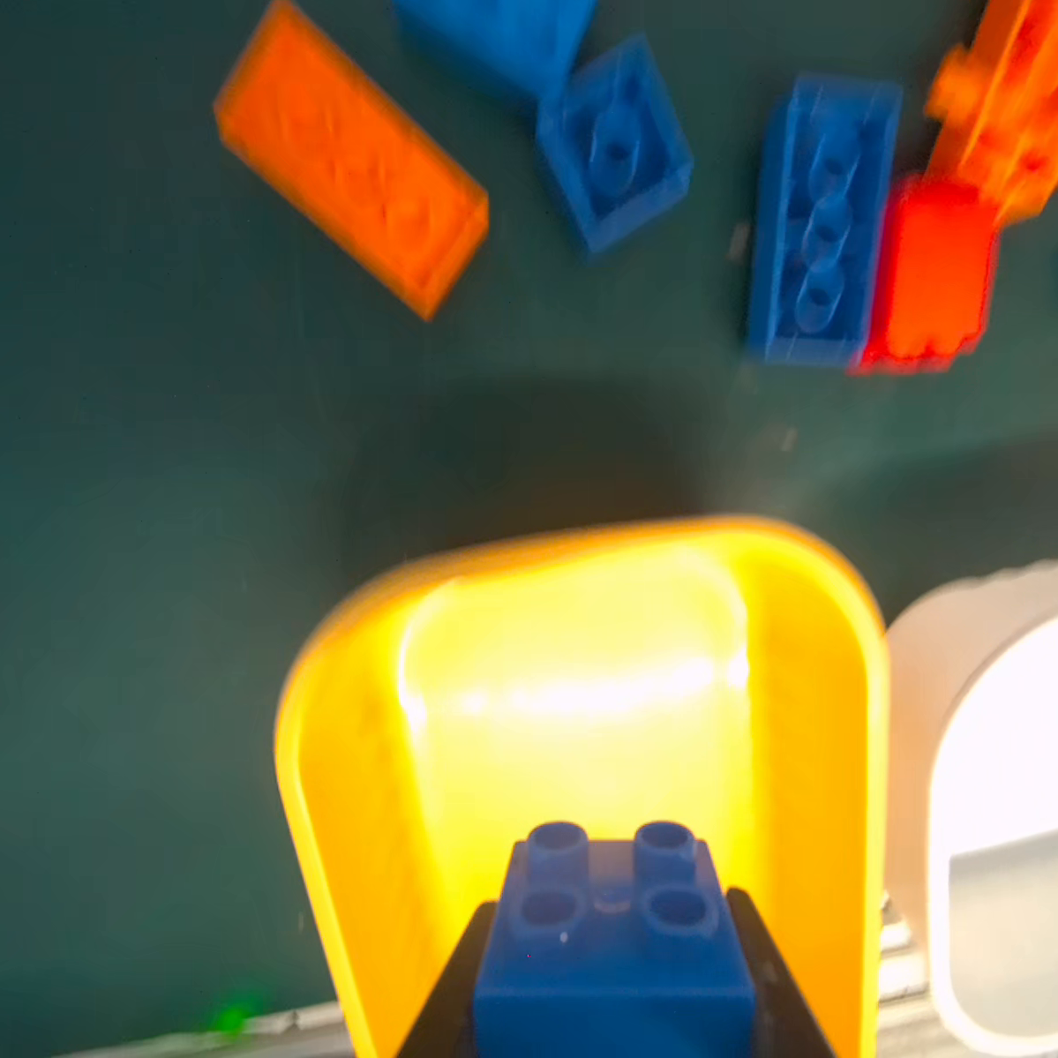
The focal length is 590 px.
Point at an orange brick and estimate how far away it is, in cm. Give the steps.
Position in the image: (307, 118)
Edges: (305, 213), (398, 107)
Size in pixels = √((398 - 305)² + (213 - 107)²) = 141 px
Actual size ≈ 3.7 cm
Depth = focal length · actual size / size in pixels = 590 · 3.7 / 141 = 15.5 cm
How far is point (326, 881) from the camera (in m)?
0.151
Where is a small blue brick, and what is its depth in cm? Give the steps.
Position in the image: (830, 137)
Edges: (758, 212), (881, 229)
Size in pixels = √((881 - 758)² + (229 - 212)²) = 124 px
Actual size ≈ 3.6 cm
Depth = focal length · actual size / size in pixels = 590 · 3.6 / 124 = 17.1 cm
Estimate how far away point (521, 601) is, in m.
0.203
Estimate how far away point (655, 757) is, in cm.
22.6
